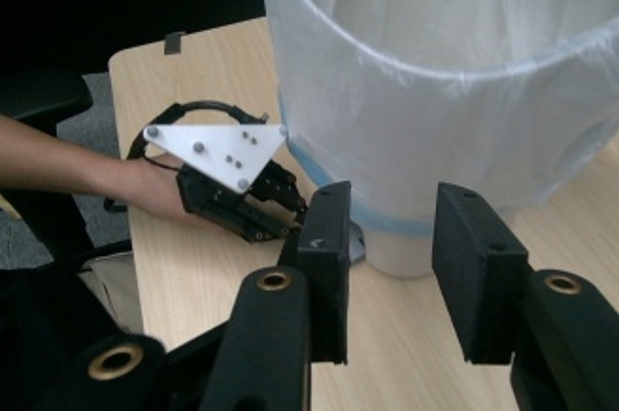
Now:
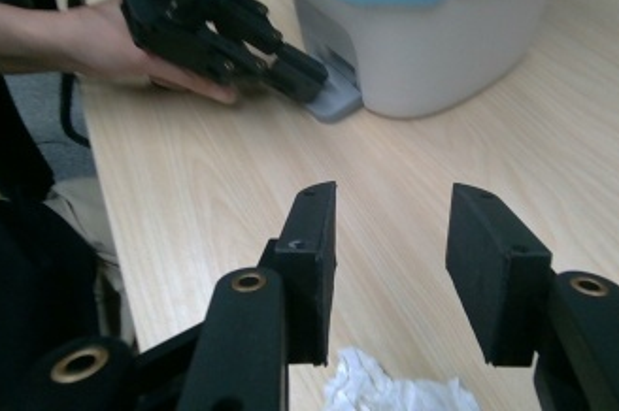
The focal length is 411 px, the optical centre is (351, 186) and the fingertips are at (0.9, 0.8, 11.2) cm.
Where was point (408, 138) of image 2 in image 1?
[399, 296]
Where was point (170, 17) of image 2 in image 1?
[216, 200]
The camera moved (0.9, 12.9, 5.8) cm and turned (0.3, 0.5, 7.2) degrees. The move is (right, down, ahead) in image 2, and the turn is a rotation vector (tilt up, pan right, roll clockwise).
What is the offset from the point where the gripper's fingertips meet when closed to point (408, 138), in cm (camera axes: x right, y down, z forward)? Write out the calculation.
Same point in image 1: (399, 296)
Lens distortion: small
Without the rotation = (399, 296) rotated by (-0.3, -0.5, -7.2) degrees = (409, 292)
Disparity in y = 292 - 138 = 154 px
Pixels from centre = 292 - 186 = 106 px
Depth = (focal length * move down - pixels from centre * move ahead) / disparity = (411 * 12.9 - 106 * 5.8) / 154 = (5301.9 - 614.8) / 154 = 4687.1 / 154 = 30.4 cm
Right of the camera = (x - centre x) * depth / focal length = (408 - 351) * 30.4 / 411 = 4.2 cm
Down from the camera = (y - centre y) * depth / focal length = (138 - 186) * 30.4 / 411 = -3.6 cm
From the fingertips = (right, down, depth) - fingertips = (4.2, -3.6, 30.4) - (0.9, 0.8, 11.2) = (3.3, -4.4, 19.2) cm
Is that point where the fingertips would close? no
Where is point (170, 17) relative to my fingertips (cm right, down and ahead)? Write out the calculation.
Same point in image 1: (216, 200)
Lens distortion: small
Without the rotation = (216, 200) rotated by (-0.3, -0.5, -7.2) degrees = (215, 219)
Disparity in y = 219 - 17 = 202 px
Pixels from centre = 219 - 186 = 33 px
Depth = (focal length * move down - pixels from centre * move ahead) / disparity = (411 * 12.9 - 33 * 5.8) / 202 = (5301.9 - 191.4) / 202 = 5110.5 / 202 = 25.3 cm
Right of the camera = (x - centre x) * depth / focal length = (170 - 351) * 25.3 / 411 = -11.1 cm
Down from the camera = (y - centre y) * depth / focal length = (17 - 186) * 25.3 / 411 = -10.4 cm
From the fingertips = (right, down, depth) - fingertips = (-11.1, -10.4, 25.3) - (0.9, 0.8, 11.2) = (-12.0, -11.2, 14.1) cm
Is that point where the fingertips would close? no
